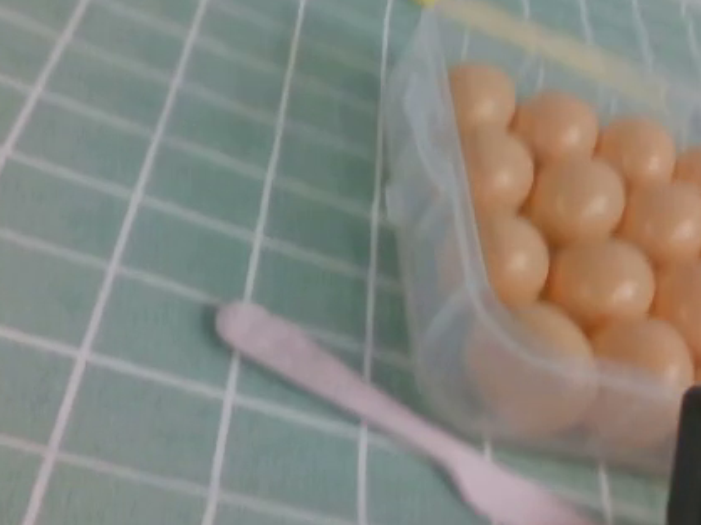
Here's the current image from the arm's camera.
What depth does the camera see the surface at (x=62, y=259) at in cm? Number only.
35.1
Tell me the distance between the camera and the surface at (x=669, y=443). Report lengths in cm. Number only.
36.5
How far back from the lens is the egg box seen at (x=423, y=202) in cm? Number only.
38.7
